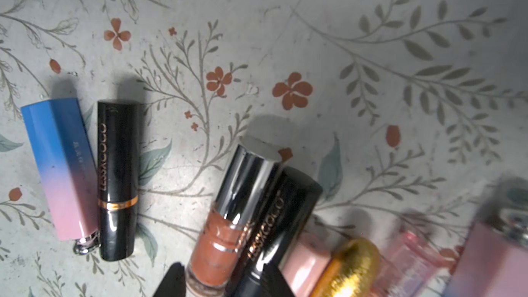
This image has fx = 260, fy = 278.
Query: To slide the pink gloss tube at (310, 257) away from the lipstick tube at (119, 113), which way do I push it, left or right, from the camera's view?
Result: Right.
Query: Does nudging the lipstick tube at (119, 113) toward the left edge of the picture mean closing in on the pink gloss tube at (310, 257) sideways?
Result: No.
